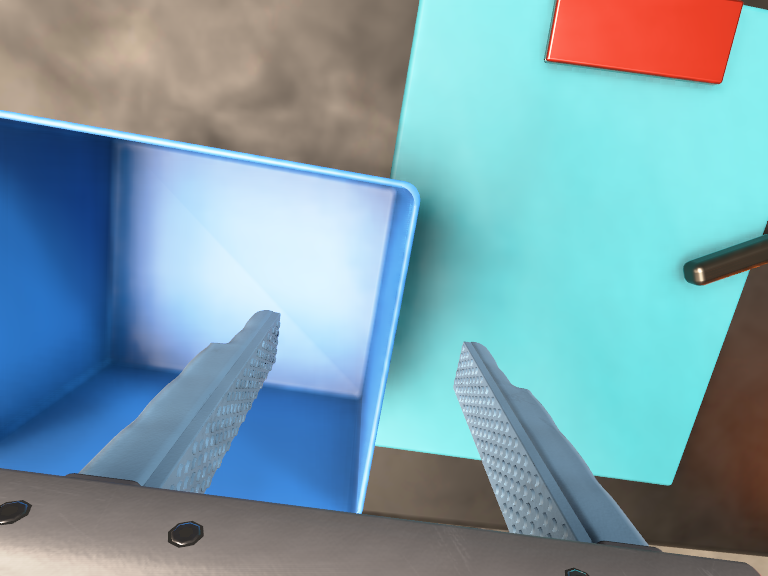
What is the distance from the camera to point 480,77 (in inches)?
11.78

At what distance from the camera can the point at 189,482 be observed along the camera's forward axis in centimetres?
10.2

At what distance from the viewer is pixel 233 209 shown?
1.025 ft

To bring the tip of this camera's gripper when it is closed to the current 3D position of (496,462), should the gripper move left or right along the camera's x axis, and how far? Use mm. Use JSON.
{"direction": "right", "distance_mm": 42}

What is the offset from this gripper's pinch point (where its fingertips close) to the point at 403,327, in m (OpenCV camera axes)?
(0.022, 0.001, 0.133)

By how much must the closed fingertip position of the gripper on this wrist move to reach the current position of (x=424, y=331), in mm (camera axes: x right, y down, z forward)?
(38, 4, 134)

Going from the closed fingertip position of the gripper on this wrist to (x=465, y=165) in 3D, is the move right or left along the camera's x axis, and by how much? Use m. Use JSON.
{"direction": "right", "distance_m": 0.064}

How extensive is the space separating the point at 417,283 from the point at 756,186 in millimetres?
252

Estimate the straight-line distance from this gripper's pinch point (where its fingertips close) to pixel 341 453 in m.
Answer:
0.103

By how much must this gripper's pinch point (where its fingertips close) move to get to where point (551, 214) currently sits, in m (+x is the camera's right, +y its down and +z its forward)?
(0.127, -0.082, 0.116)

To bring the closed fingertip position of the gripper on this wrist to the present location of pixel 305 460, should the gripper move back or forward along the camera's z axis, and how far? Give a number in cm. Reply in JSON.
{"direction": "forward", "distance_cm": 5.8}

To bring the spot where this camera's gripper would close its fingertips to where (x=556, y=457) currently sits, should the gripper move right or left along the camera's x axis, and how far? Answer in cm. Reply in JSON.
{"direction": "right", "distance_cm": 5.3}

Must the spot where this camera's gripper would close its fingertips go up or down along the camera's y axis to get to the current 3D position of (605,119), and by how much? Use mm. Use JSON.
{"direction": "up", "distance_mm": 145}

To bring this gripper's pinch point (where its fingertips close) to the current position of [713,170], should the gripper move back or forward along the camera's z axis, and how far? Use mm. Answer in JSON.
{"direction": "forward", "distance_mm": 112}

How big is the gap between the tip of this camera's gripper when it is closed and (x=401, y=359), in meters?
0.143

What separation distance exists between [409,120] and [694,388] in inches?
12.06

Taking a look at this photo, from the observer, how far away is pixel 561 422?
362 millimetres

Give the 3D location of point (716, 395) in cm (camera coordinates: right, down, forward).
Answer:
(27.4, 8.9, 36.8)

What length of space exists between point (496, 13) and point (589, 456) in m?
0.341

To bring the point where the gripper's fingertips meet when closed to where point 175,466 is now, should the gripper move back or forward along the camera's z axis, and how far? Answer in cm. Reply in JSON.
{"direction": "back", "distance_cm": 11.3}
